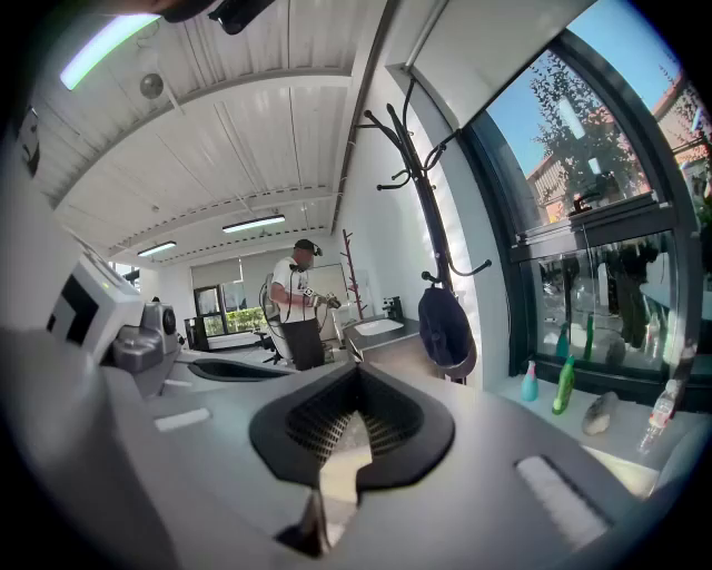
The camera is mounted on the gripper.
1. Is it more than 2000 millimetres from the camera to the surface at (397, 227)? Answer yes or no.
No.
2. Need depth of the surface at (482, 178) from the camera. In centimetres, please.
Depth: 65.3 centimetres.
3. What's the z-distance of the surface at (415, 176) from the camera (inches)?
That's 17.8 inches.
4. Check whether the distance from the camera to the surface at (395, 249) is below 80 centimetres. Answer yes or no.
No.
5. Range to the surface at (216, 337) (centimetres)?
The surface at (216, 337) sits about 324.7 centimetres away.
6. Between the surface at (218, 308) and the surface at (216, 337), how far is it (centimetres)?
Looks like 72.6 centimetres.
